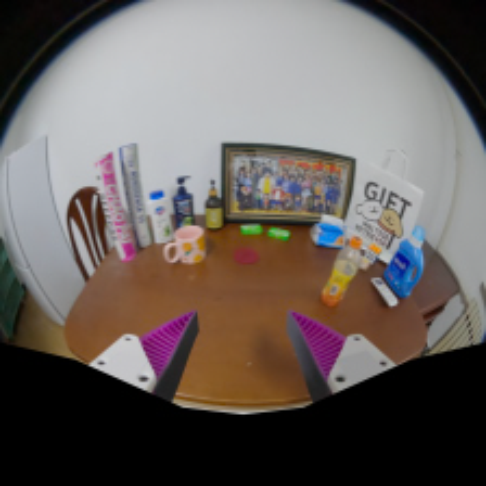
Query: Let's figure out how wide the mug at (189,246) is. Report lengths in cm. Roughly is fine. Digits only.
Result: 12
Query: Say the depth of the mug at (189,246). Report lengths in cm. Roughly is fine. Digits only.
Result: 57
